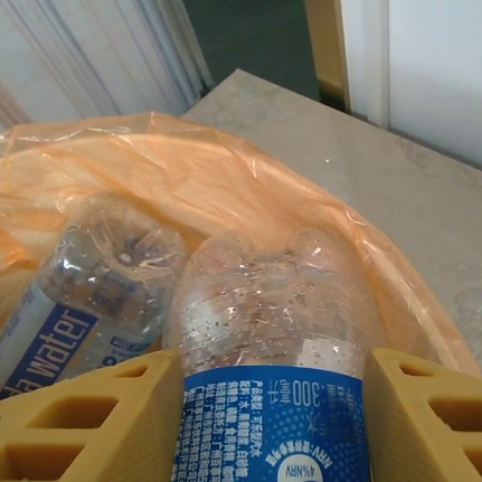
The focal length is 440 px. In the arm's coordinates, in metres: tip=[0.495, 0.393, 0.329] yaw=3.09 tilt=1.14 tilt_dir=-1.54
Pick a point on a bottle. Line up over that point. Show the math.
Bottle: at (275, 330)
Spot straight below the gripper: (274, 369)
Error right in the image ≈ 0.000 m
Error up in the image ≈ 0.009 m
Image right, in the arm's axes = (cos(yaw), sin(yaw)) = (cos(3.09), sin(3.09)) = (-0.999, 0.052)
Image up, in the arm's axes = (-sin(yaw), cos(yaw)) = (-0.052, -0.999)
Move = error right × image right + error up × image up = 0.000 × (-0.999, 0.052) + 0.009 × (-0.052, -0.999) = (0.000, -0.009) m
New position = tip + move = (0.495, 0.393) + (0.000, -0.009) = (0.495, 0.384) m
Distance to move = √(0.000² + (-0.009)²) = 0.009 m
Lined up before the move (within 0.02 m)? 0.009 < 0.02, so yes
